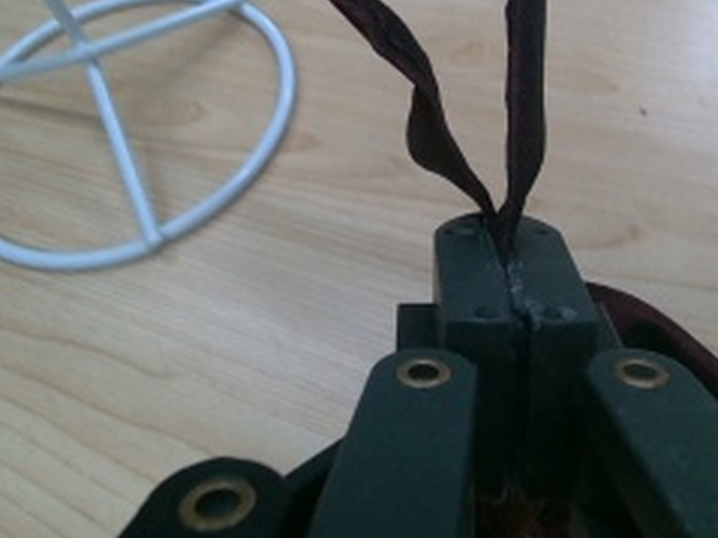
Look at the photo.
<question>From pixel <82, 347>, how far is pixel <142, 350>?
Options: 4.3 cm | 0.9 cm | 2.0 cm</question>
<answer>2.0 cm</answer>
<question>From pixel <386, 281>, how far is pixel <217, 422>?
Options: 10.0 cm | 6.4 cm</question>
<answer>6.4 cm</answer>
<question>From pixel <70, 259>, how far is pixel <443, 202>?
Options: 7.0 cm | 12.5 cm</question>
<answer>12.5 cm</answer>
